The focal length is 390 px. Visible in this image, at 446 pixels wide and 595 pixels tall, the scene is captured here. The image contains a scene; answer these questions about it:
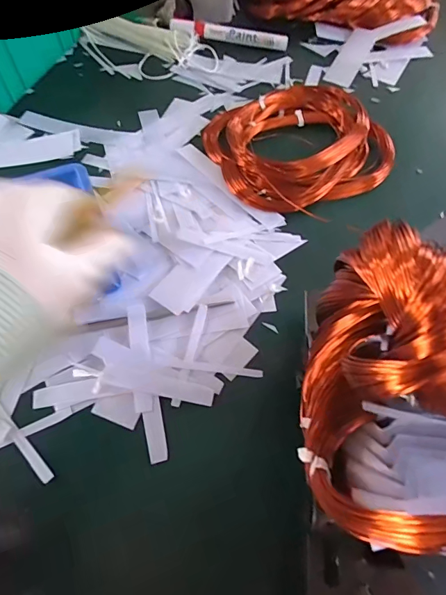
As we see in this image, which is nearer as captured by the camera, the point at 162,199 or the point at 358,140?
the point at 162,199

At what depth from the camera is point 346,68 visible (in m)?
0.474

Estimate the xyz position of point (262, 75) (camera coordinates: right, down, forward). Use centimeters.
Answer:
(4.6, -26.2, 46.0)

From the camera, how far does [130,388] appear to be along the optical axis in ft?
0.908

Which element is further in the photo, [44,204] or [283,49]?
[283,49]

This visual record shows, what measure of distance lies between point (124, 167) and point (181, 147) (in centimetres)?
6.1

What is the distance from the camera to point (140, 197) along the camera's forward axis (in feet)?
1.175

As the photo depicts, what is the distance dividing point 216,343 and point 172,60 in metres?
0.361

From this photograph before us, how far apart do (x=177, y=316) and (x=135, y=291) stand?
41 mm

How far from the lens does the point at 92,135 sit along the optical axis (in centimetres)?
39.8

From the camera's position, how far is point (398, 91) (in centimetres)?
46.5

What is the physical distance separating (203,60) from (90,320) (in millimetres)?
352

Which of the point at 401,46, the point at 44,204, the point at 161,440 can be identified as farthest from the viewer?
the point at 401,46

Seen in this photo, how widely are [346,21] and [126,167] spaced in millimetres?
375

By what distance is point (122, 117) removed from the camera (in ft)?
1.370

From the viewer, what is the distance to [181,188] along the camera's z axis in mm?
365

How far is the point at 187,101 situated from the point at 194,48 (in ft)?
0.301

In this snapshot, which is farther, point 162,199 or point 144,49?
point 144,49

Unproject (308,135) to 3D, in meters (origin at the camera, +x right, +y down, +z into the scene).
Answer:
(0.091, -0.171, 0.414)

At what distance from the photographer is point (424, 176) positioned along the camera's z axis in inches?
15.60

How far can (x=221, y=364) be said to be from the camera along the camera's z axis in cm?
29.0

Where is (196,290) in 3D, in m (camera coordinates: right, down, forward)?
(-0.021, -0.006, 0.311)

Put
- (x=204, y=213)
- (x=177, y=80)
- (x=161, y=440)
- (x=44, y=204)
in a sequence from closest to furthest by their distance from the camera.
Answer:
(x=44, y=204) → (x=161, y=440) → (x=204, y=213) → (x=177, y=80)
